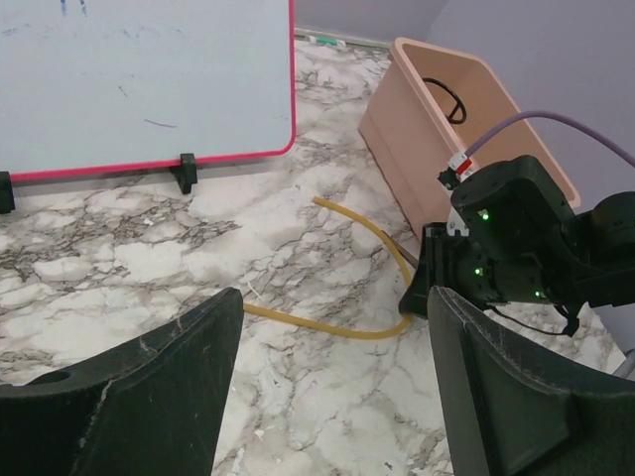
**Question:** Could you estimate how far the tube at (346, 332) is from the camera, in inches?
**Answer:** 18.0 inches.

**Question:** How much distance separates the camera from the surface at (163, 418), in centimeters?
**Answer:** 8.6 centimeters.

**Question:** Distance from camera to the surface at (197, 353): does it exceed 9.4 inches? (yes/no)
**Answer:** No.

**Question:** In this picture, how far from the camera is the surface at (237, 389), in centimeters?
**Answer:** 38.2 centimeters.

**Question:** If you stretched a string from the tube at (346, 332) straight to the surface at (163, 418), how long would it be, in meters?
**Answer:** 0.383 meters.

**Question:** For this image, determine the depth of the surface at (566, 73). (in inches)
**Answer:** 27.7 inches.

